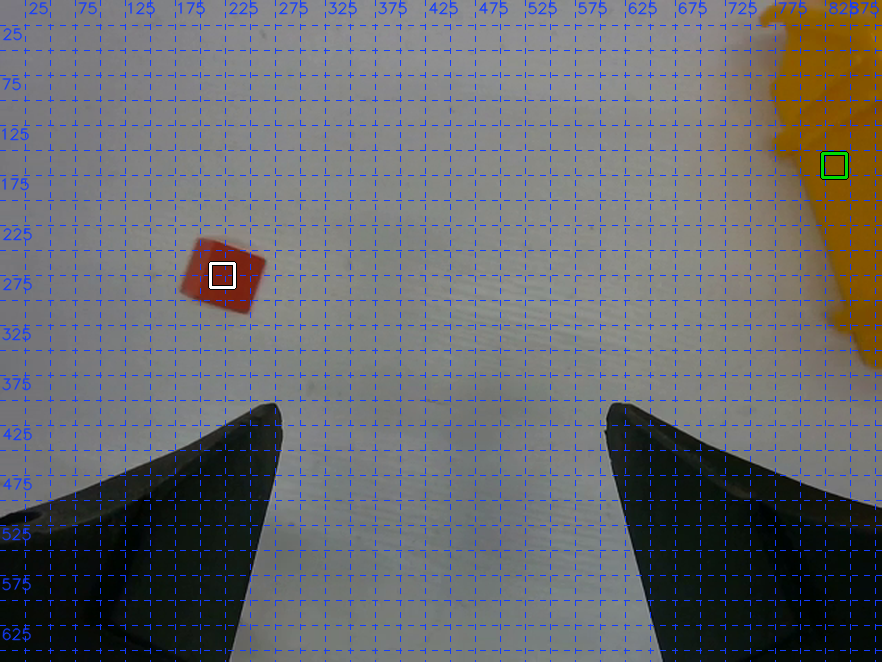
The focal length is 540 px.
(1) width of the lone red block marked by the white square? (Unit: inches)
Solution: 1.3 inches
